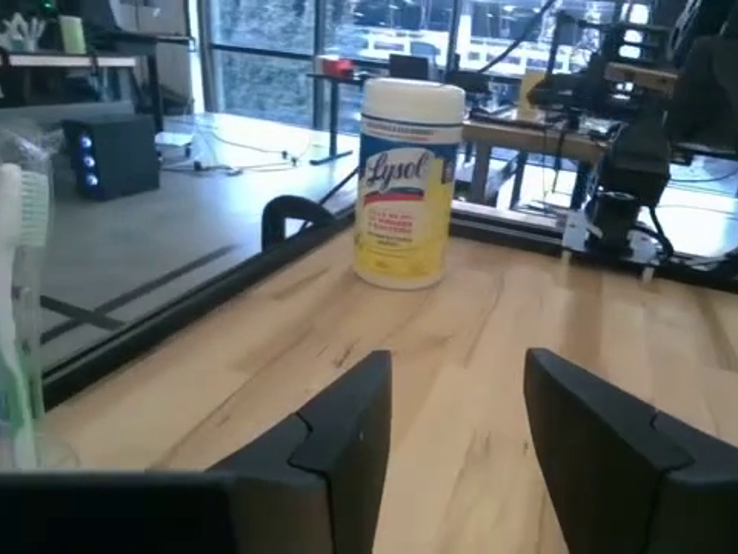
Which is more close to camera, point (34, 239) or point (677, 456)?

point (677, 456)

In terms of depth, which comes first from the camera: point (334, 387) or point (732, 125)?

point (334, 387)

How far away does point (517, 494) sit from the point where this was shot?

300 mm

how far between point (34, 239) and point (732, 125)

319 mm

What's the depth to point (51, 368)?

369 mm

